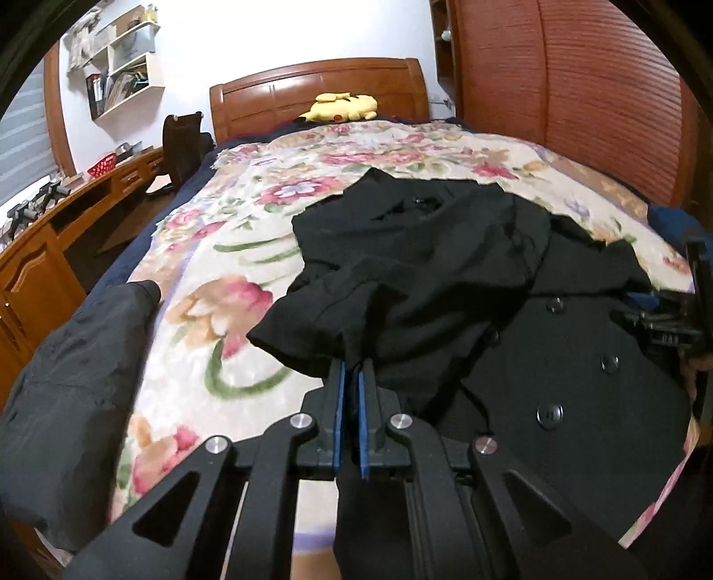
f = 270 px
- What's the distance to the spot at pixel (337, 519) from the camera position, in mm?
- Approx. 129 millimeters.
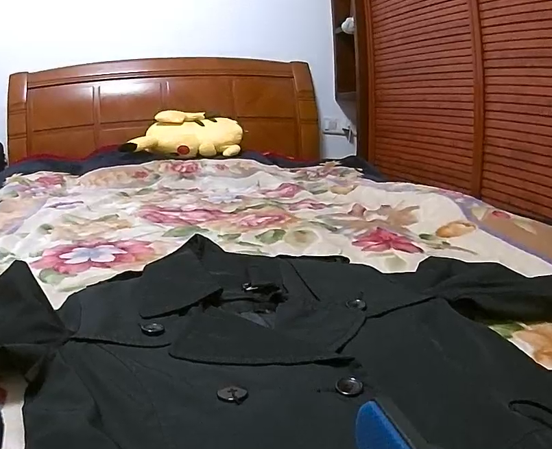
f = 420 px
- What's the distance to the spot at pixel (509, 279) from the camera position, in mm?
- Approx. 505 millimeters.
